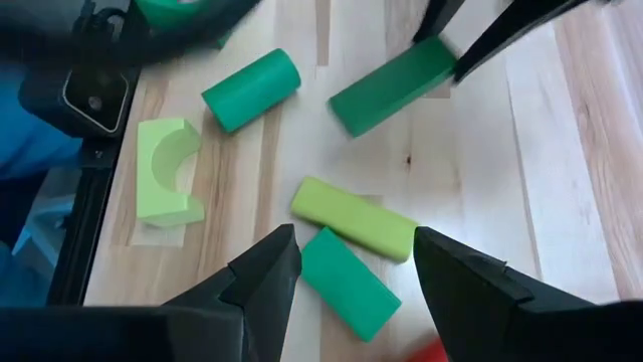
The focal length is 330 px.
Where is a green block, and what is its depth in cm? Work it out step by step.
Location: (351, 282)
Opposite edges: (306, 243), (384, 323)
Size in the image = sqrt((384 - 306)^2 + (323 - 243)^2) = 112 px
Physical size ≈ 6.0 cm
Depth = focal length * physical size / size in the image = 330 * 6.0 / 112 = 17.7 cm
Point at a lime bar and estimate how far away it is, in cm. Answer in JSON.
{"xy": [354, 226], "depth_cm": 19.1}
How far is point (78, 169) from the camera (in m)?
0.216
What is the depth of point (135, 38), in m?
0.248
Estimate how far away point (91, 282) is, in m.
0.194
